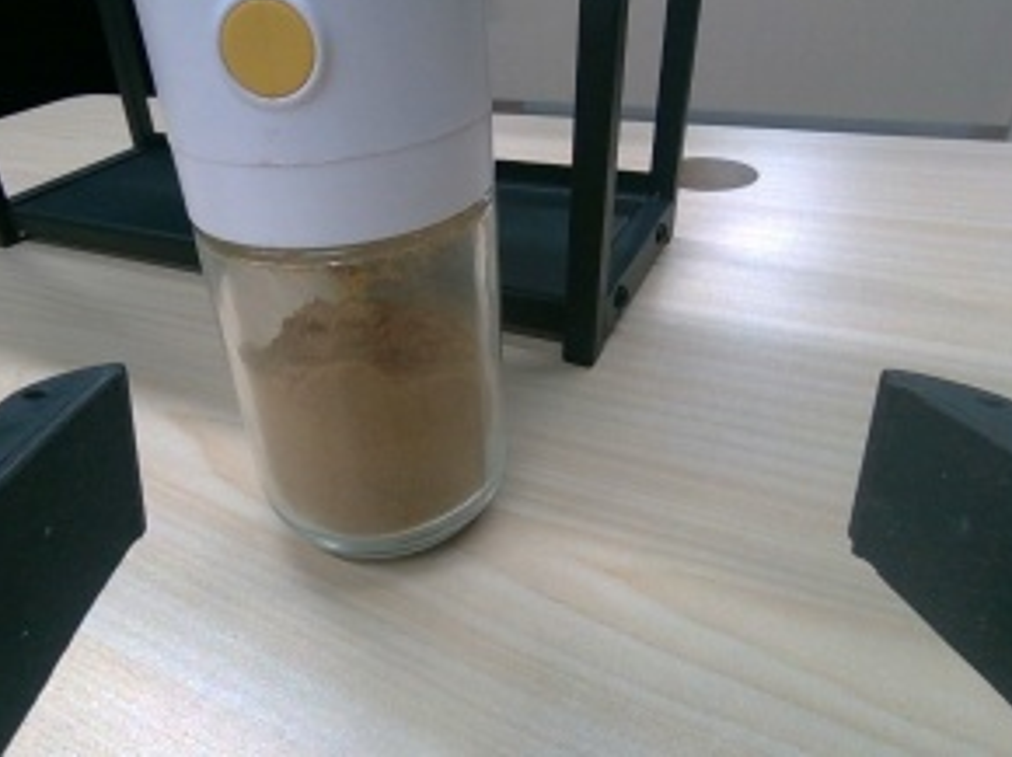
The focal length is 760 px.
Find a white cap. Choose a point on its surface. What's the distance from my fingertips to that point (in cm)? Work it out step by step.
Where the fingertips would meet: pixel (481, 383), depth ≈ 11.2 cm
White cap: pixel (354, 116), depth ≈ 9.9 cm
Ahead = object depth − fingertip depth = 9.9 − 11.2 = -1.3 cm
Right of the fingertips ≈ -1.8 cm
Down from the fingertips ≈ -3.5 cm
Total distance = √(ahead² + right² + down²) = √((-1.3)² + (-1.8)² + (-3.5)²) = 4.1 cm
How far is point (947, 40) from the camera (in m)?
1.07
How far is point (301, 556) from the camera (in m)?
0.14
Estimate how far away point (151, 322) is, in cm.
22.9
